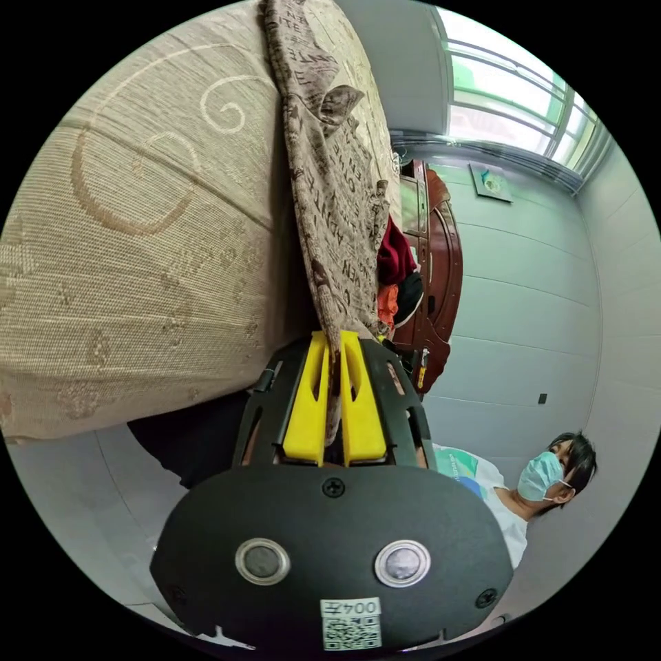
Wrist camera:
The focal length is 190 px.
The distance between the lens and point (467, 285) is 1613 mm.
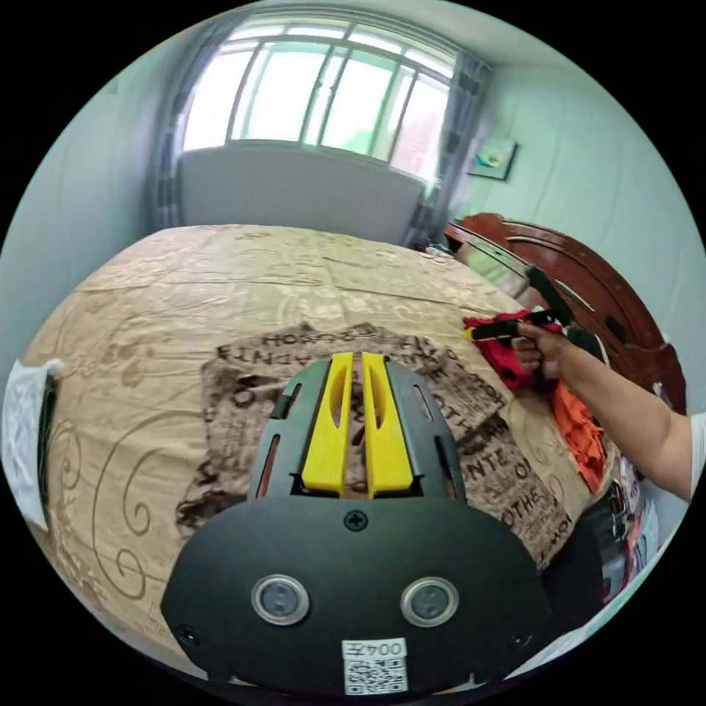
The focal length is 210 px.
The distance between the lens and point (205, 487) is 185 mm.
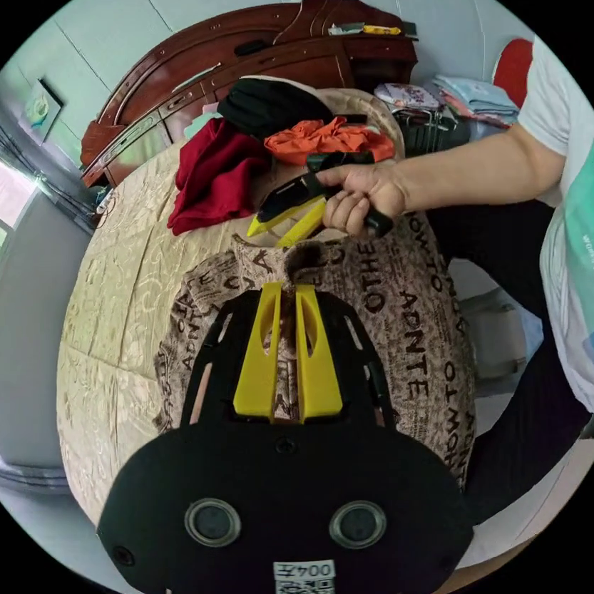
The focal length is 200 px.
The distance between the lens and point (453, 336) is 294 mm.
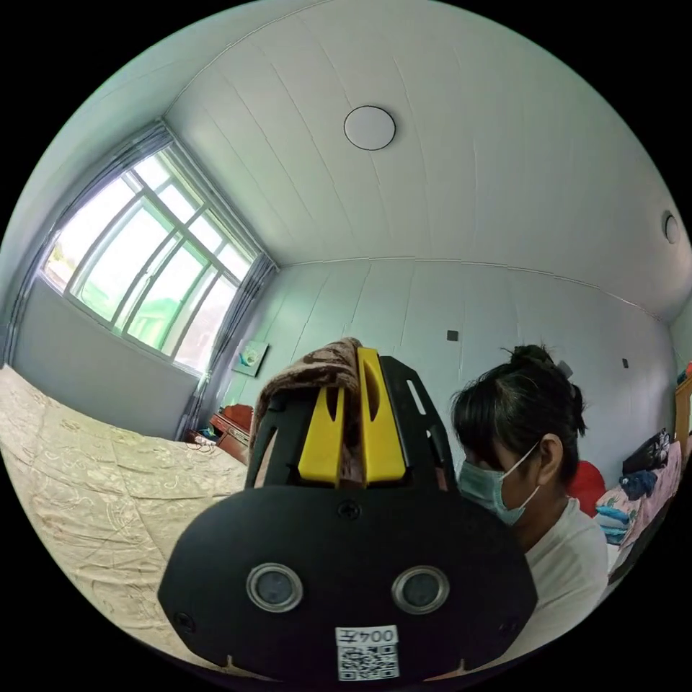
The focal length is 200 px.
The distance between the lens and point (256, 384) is 2507 mm.
